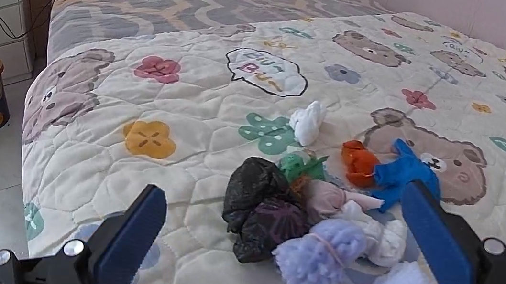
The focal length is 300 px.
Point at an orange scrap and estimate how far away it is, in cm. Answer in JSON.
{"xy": [357, 159], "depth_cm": 34.7}
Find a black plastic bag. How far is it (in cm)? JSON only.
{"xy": [257, 204], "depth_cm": 22.8}
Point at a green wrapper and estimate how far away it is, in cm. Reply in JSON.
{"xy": [300, 166], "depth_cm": 28.8}
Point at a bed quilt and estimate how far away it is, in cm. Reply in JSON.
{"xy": [197, 142], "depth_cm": 34.8}
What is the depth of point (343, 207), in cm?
25.7
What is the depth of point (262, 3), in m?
1.18
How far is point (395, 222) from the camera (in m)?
0.26
